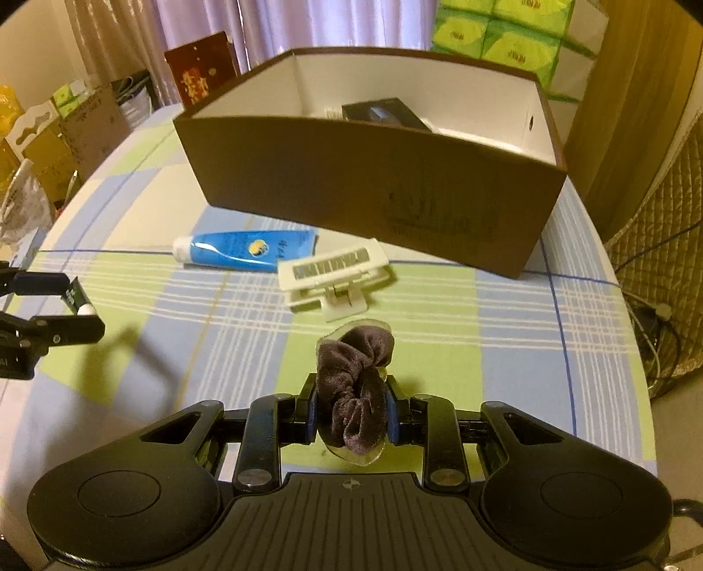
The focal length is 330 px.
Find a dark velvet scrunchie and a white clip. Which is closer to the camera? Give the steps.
Dark velvet scrunchie: at (350, 385), depth ≈ 12.0 cm
White clip: at (333, 278), depth ≈ 24.3 cm
Compare the depths: 12.0 < 24.3
Answer: dark velvet scrunchie
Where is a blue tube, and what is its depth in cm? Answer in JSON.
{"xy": [252, 251], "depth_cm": 29.1}
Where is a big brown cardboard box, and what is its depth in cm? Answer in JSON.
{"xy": [469, 191], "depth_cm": 21.0}
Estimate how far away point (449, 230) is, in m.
0.250
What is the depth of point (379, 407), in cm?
11.3
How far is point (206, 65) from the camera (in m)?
0.370
